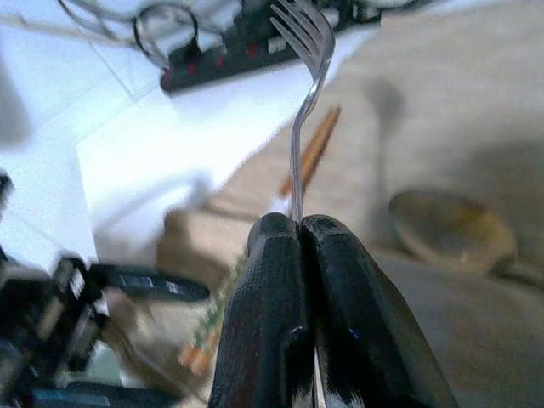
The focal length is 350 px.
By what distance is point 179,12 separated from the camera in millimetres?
537

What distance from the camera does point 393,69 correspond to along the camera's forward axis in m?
0.30

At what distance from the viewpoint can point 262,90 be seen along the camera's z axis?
39.4 cm

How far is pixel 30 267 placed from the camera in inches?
7.40

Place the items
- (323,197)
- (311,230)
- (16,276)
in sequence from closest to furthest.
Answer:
(311,230), (16,276), (323,197)

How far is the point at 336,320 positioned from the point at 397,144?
0.651ft

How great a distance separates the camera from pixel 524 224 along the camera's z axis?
15.6 cm

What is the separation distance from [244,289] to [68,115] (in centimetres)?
61.2

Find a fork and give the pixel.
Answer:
(318, 62)

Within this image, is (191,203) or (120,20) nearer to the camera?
(191,203)

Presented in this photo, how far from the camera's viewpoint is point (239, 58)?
0.43 metres

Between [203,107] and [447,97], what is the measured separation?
0.947 feet

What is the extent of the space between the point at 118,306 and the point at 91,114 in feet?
1.45

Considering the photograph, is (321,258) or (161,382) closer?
(321,258)

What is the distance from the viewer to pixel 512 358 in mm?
119

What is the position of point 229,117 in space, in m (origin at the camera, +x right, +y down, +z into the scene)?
(-0.047, -0.092, 0.384)

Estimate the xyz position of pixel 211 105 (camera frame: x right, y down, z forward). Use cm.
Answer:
(-7.5, -11.7, 42.8)

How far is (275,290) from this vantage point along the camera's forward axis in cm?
6.1
